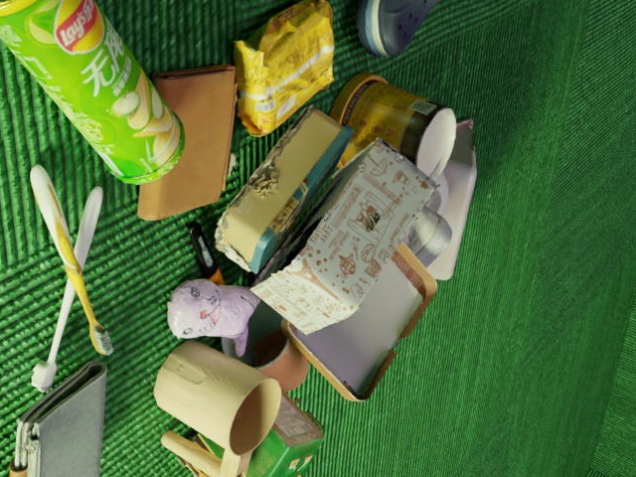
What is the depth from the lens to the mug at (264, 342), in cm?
102.6
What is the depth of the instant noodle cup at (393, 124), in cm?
105.4
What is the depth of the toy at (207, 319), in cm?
91.9
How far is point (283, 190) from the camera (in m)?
0.899
